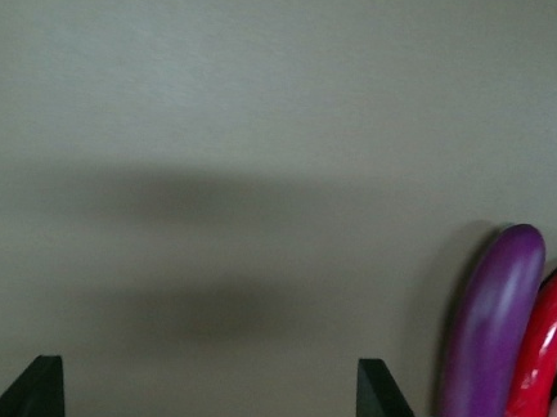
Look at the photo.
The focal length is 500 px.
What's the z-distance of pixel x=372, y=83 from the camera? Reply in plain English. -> Pixel x=372, y=83 appears at a camera distance of 30.5 centimeters.
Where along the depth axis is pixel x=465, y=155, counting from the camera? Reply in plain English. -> The photo places pixel x=465, y=155 at a depth of 32.4 centimeters.
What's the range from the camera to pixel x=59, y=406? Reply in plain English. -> From the viewpoint of this photo, pixel x=59, y=406 is 14.8 centimeters away.
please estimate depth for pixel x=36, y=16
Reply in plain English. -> Judging by eye, pixel x=36, y=16 is 26.4 centimeters from the camera.
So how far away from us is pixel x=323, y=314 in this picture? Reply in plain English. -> In this image, the depth of pixel x=323, y=314 is roughly 32.4 centimeters.
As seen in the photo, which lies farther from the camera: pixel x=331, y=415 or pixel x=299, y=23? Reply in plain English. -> Comparing pixel x=331, y=415 with pixel x=299, y=23, the object at greater depth is pixel x=331, y=415.
